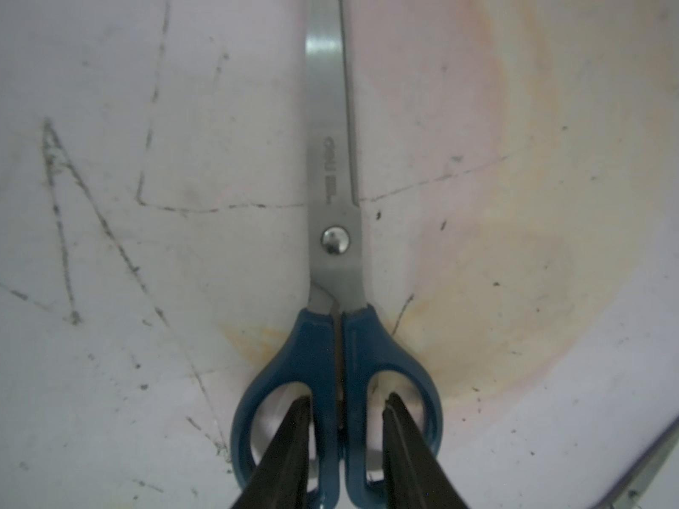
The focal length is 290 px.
Given the spot at pixel [493, 466] and the spot at pixel [454, 83], return the one closer to the camera.
A: the spot at pixel [493, 466]
B: the spot at pixel [454, 83]
-> B: the spot at pixel [454, 83]
Which has the lower depth value, the spot at pixel [69, 37] or the spot at pixel [199, 484]?
A: the spot at pixel [69, 37]
B: the spot at pixel [199, 484]
-> A: the spot at pixel [69, 37]
What depth does the camera see the spot at pixel [346, 301] at?
A: 8.2 centimeters
B: 3.0 centimeters
C: 5.0 centimeters
-> A: 8.2 centimeters
